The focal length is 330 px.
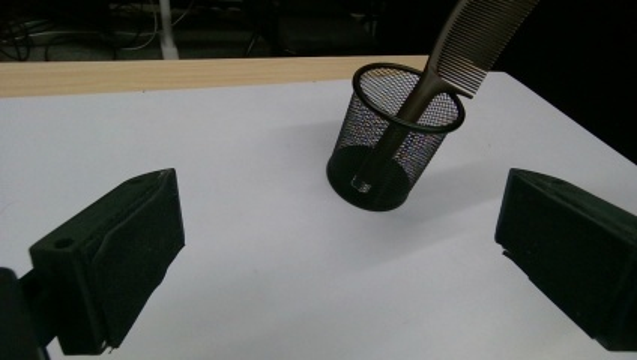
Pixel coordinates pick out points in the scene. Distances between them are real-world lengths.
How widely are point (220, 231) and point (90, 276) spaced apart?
0.194 meters

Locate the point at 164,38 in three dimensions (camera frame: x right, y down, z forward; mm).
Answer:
(-717, -663, 1509)

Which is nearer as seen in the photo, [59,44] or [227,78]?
[227,78]

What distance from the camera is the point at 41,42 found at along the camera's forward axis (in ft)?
4.616

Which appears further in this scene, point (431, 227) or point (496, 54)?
point (431, 227)

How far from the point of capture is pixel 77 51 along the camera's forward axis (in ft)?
4.675

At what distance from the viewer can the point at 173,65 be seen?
1.368 feet

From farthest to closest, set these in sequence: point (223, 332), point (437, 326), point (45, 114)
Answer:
point (45, 114) > point (437, 326) > point (223, 332)

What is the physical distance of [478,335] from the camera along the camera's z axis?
23.5 cm

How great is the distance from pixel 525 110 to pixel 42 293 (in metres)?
0.595

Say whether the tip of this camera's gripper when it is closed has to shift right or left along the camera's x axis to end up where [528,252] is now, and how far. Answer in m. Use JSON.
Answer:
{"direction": "right", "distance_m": 0.043}

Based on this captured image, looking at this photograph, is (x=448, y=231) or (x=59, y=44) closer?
(x=448, y=231)

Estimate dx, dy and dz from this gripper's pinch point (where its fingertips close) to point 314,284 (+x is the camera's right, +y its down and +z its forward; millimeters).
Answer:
(-13, 73, 123)

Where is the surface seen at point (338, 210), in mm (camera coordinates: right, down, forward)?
(18, 27, 286)

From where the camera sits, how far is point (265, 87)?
39.3cm

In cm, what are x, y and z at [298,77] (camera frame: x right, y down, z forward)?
(-2.9, -14.7, 46.4)

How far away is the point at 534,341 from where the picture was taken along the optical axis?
241 mm

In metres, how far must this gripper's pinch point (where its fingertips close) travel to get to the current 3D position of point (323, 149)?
0.230

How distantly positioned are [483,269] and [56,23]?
200.4 cm

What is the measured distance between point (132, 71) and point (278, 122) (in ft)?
0.647

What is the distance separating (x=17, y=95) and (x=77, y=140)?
0.118 meters

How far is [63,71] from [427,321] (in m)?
0.446

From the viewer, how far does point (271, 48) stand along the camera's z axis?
1054 mm

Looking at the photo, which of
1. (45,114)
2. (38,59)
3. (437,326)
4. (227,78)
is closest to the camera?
(437,326)

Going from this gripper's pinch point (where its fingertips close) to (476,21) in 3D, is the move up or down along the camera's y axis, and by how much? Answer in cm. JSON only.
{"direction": "up", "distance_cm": 12.7}

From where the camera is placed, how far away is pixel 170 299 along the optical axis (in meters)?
0.206

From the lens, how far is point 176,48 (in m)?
1.610
